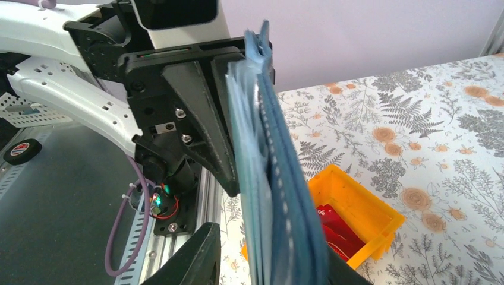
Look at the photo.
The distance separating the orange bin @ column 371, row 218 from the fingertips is 0.302 metres.
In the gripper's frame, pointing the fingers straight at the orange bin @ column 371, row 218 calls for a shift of 0.153 metres right and 0.165 metres down.
